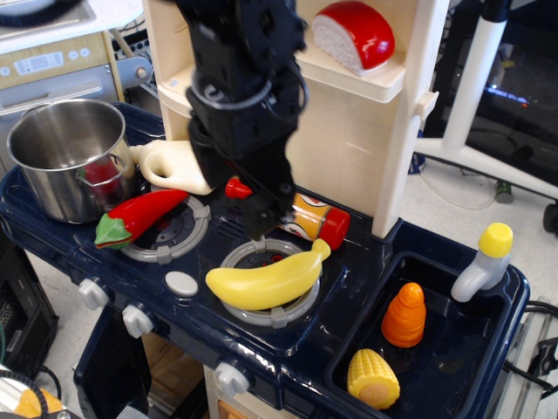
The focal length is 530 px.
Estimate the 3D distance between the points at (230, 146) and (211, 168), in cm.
6.8
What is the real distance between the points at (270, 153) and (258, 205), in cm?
3.0
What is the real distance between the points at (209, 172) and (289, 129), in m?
0.075
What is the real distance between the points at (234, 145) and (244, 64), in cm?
5.2
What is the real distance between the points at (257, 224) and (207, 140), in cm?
6.5
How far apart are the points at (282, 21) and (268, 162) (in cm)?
8.0
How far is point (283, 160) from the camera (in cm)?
29.2
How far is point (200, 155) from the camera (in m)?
0.336
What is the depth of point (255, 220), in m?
0.306
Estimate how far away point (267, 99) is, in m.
0.274
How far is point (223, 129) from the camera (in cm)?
28.2
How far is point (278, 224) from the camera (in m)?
0.342
